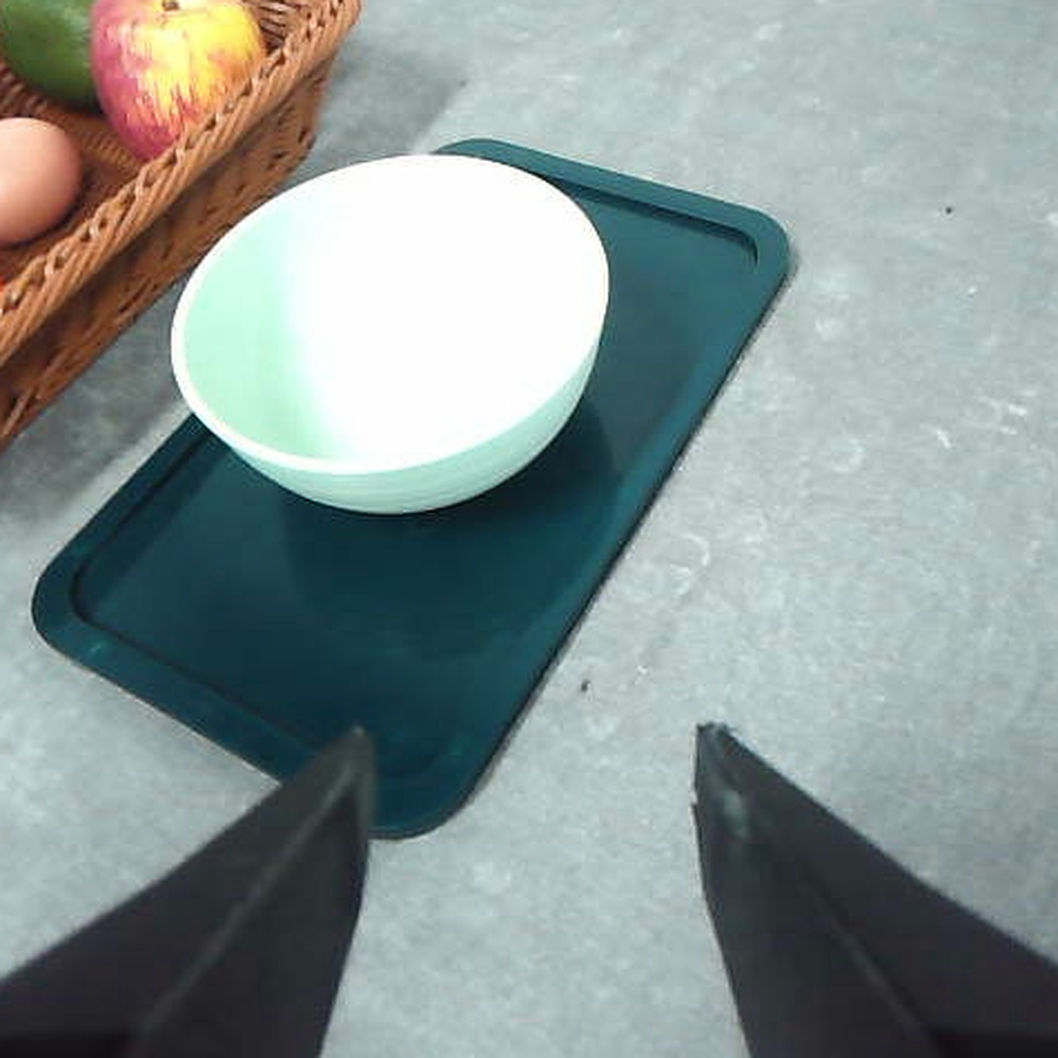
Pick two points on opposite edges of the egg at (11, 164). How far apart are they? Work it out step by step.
True size ~ 4.8 cm
Edge pixels: (11, 119), (11, 243)
Size in pixels = 243 - 119 = 124 px
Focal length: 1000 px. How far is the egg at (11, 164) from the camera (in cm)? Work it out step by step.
Distance from the camera = focal length * true size / size in pixels = 1000 * 4.8 / 124 = 38.7 cm
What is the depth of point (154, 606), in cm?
32.3
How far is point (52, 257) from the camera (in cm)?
33.1
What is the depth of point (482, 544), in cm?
32.2
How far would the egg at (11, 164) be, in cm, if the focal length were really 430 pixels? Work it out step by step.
Distance from the camera = focal length * true size / size in pixels = 430 * 4.8 / 124 = 16.6 cm
